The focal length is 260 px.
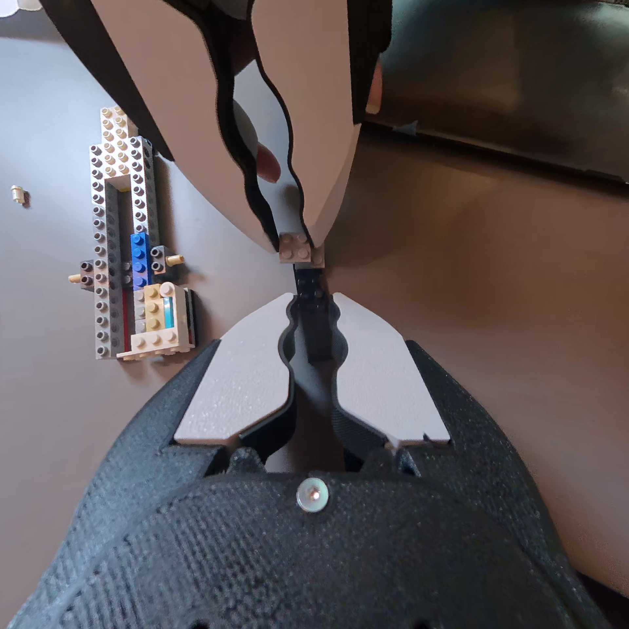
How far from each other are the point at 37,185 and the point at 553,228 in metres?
0.316

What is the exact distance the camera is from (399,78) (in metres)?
0.153

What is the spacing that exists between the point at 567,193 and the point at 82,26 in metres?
0.221

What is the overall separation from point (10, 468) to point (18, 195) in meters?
0.162

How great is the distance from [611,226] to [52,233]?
32.7cm

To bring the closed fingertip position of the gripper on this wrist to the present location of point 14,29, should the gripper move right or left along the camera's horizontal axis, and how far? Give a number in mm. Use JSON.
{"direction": "left", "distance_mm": 221}

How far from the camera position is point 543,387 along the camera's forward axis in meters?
0.133

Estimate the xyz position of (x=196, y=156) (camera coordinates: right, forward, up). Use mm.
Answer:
(-43, 97, 58)

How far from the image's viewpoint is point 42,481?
141 mm

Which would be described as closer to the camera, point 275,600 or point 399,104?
point 275,600

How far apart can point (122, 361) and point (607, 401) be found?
255 millimetres

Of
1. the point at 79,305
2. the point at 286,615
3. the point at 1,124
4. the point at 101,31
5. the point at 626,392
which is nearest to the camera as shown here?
the point at 286,615

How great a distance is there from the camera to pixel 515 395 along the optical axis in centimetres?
13.4

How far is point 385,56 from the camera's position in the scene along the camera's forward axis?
0.155 m

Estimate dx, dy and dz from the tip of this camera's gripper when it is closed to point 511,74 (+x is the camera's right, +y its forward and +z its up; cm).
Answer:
(11.2, 0.5, 12.7)

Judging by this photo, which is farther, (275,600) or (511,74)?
(511,74)

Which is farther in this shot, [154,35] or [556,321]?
[556,321]

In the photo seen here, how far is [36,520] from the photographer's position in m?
0.138

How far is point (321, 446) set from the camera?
136 mm

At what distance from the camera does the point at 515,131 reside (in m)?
0.145

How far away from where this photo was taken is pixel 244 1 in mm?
89

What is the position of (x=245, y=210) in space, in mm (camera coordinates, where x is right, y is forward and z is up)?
(-29, 112, 44)

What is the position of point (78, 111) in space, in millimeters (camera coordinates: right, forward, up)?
(-161, 179, 138)

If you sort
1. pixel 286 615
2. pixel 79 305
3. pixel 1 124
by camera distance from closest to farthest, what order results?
pixel 286 615, pixel 79 305, pixel 1 124

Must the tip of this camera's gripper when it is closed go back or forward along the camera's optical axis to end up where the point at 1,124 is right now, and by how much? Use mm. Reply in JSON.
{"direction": "forward", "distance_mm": 37}

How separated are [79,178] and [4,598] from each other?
0.234 meters

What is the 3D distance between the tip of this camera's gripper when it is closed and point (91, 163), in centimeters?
15.3
